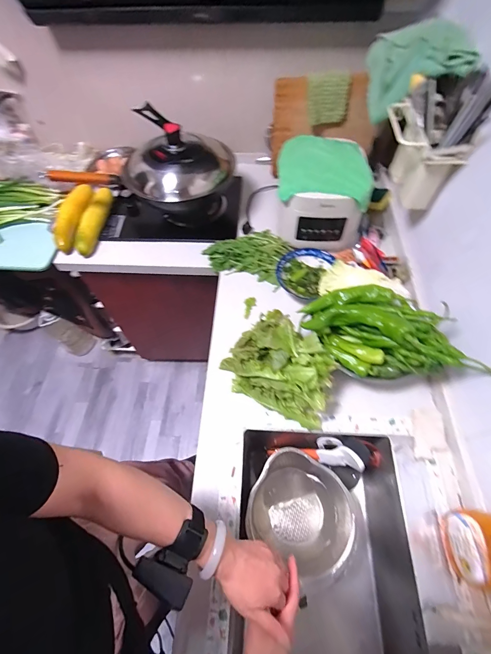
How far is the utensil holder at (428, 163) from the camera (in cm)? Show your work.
Edges: (388, 110), (465, 164)
Actual size ≈ 22.2 cm
Size in the image = √((465 - 388)² + (164 - 110)²) = 94 px
Focal length ≈ 310 px
Distance = focal length · actual size / size in the image = 310 · 22.2 / 94 = 73.2 cm
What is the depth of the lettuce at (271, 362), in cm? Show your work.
Edges: (223, 358), (325, 410)
Actual size ≈ 24.1 cm
Size in the image = √((325 - 223)² + (410 - 358)²) = 114 px
Distance = focal length · actual size / size in the image = 310 · 24.1 / 114 = 65.5 cm
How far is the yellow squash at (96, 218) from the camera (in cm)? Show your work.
Edges: (106, 187), (80, 255)
Actual size ≈ 22.2 cm
Size in the image = √((106 - 80)² + (255 - 187)²) = 73 px
Distance = focal length · actual size / size in the image = 310 · 22.2 / 73 = 94.3 cm
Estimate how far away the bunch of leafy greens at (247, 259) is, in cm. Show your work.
Edges: (203, 250), (276, 266)
Actual size ≈ 21.6 cm
Size in the image = √((276 - 203)² + (266 - 250)²) = 75 px
Distance = focal length · actual size / size in the image = 310 · 21.6 / 75 = 89.3 cm
